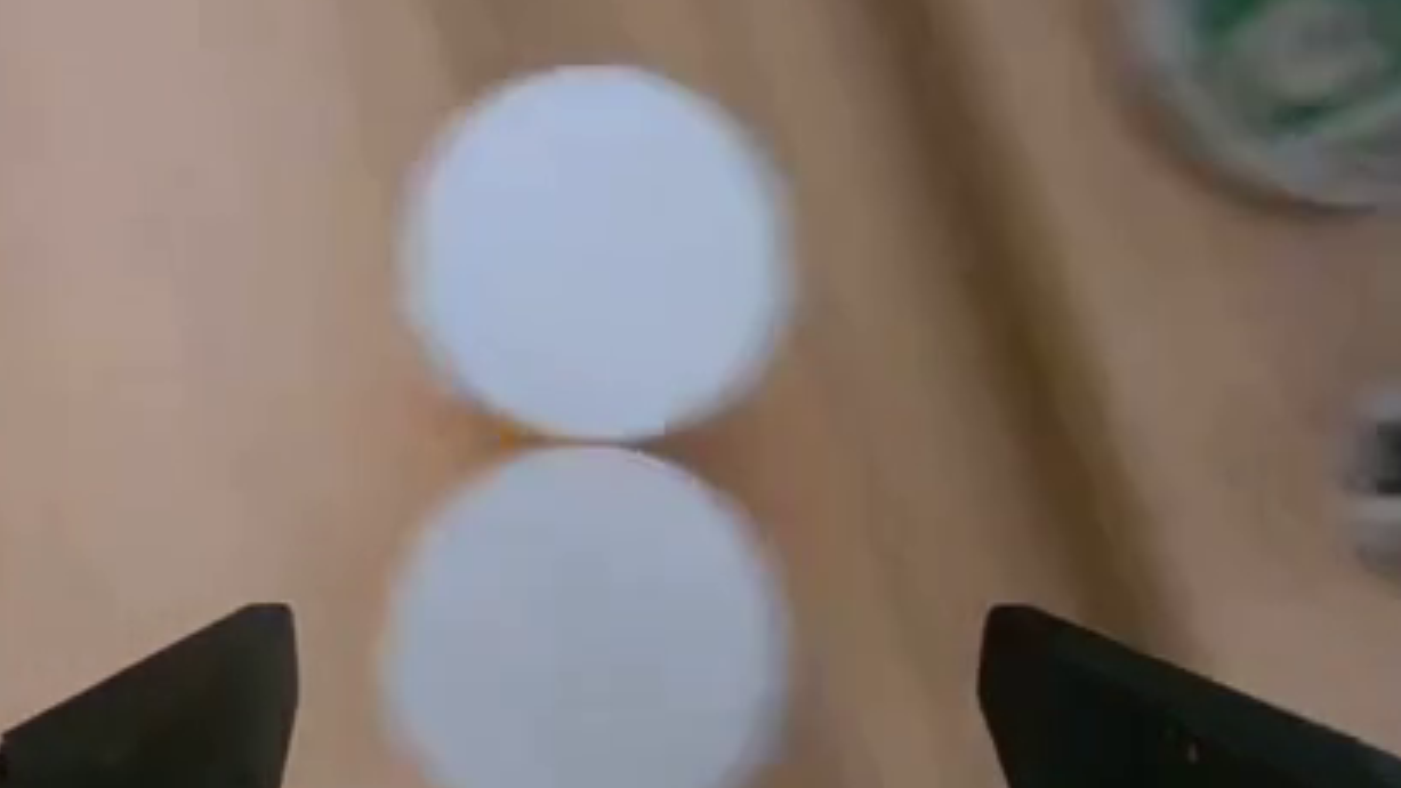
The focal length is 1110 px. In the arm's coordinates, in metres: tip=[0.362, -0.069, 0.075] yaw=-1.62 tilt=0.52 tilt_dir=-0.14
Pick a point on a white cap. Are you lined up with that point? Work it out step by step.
White cap: at (590, 673)
Going straight down, the gripper lands at: (633, 642)
Offset right in the image ≈ -0.005 m
Offset up in the image ≈ -0.003 m
Image right, in the arm's axes = (cos(yaw), sin(yaw)) = (cos(-1.62), sin(-1.62)) = (-0.049, -0.999)
Image up, in the arm's axes = (-sin(yaw), cos(yaw)) = (0.999, -0.049)
Move = offset right × image right + offset up × image up = -0.005 × (-0.049, -0.999) + (-0.003) × (0.999, -0.049) = (-0.003, 0.005) m
Goal = tip + move = (0.362, -0.069) + (-0.003, 0.005) = (0.359, -0.064) m
Distance to move = √((-0.003)² + 0.005²) = 0.006 m
Lined up (within 0.02 m)? 0.006 < 0.02, so yes
